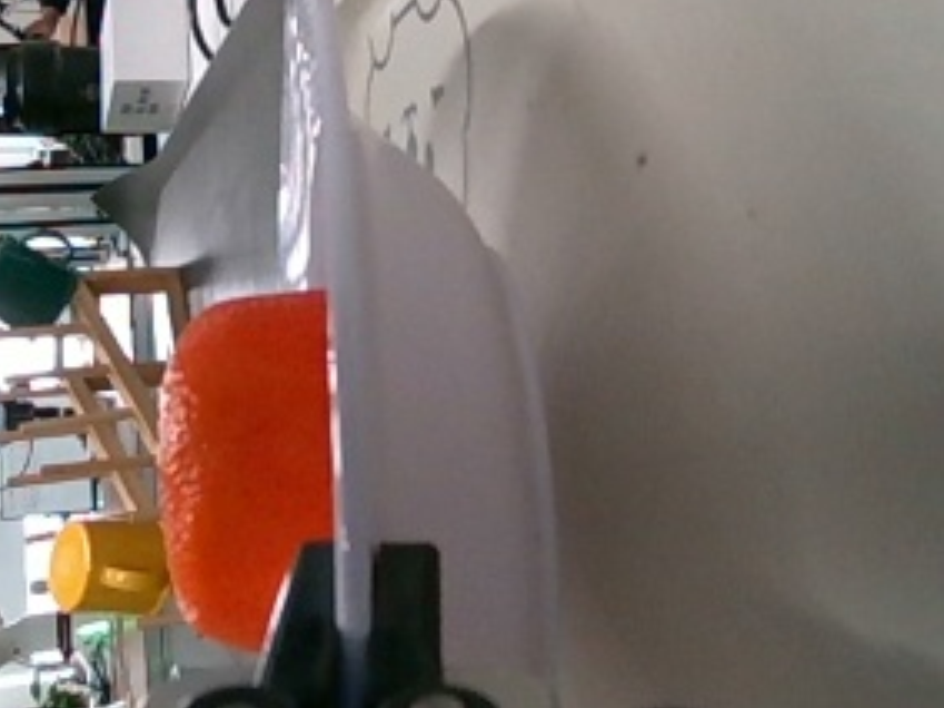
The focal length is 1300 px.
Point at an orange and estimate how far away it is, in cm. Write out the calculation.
Position in the image: (248, 462)
Opposite edges: (245, 298), (245, 649)
Size in the image = 649 − 298 = 351 px
Physical size ≈ 5.7 cm
Distance from the camera = focal length × physical size ÷ size in the image = 1300 × 5.7 ÷ 351 = 21.1 cm
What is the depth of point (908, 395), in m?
0.150
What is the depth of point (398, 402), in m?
0.165
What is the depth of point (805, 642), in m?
0.173
